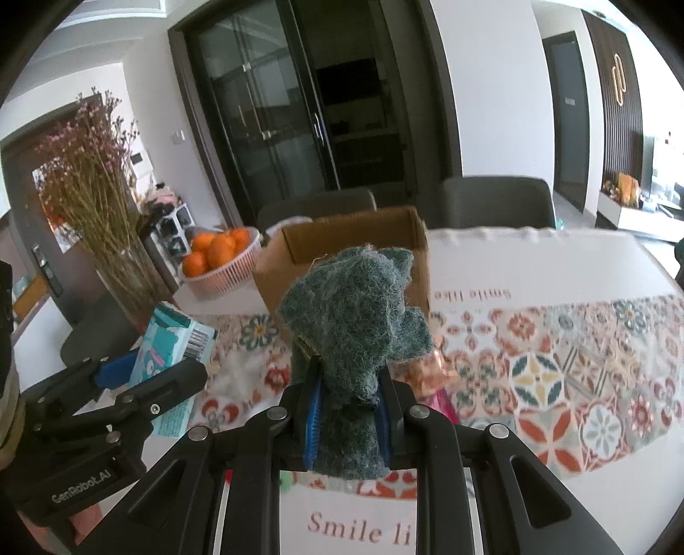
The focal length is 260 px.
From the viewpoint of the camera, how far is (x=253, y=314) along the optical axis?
526mm

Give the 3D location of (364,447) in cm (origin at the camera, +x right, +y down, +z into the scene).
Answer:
(0.8, 6.5, 9.8)

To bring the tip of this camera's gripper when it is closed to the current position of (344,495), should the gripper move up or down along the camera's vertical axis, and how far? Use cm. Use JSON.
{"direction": "down", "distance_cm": 18.7}

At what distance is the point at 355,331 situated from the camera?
3.67 inches

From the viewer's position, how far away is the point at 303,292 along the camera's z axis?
13.7 cm

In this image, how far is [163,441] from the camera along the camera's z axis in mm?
308

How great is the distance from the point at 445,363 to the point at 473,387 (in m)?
0.06

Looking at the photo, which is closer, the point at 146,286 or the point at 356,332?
the point at 356,332

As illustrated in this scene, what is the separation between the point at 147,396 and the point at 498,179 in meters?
0.82

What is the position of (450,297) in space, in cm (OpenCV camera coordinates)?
(18.5, 0.7, 43.9)

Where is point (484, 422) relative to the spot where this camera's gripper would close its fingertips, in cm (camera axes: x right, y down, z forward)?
(16.6, 11.8, 12.8)

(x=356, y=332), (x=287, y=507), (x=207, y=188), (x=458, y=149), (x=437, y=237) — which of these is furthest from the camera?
(x=207, y=188)

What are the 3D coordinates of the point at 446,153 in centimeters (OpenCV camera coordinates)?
(56.4, -79.2, 125.0)

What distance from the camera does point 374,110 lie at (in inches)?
53.99

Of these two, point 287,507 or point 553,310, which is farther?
point 553,310

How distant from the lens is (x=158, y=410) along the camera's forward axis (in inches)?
3.55

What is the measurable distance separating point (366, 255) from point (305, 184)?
163.3cm

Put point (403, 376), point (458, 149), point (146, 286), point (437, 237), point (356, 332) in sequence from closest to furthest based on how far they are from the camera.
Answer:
point (356, 332)
point (403, 376)
point (146, 286)
point (437, 237)
point (458, 149)

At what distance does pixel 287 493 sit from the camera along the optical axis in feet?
0.79

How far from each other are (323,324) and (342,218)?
34.4 cm

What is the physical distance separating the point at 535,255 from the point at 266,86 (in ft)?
5.31

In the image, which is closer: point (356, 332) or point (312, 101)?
point (356, 332)

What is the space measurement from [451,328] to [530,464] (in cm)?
35.6

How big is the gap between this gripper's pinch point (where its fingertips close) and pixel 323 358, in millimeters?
27

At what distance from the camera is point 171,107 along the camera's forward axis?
1.15 m

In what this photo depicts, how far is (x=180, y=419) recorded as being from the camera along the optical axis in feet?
0.37

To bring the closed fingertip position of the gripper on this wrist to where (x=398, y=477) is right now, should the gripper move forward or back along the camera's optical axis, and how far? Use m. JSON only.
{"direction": "forward", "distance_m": 0.106}
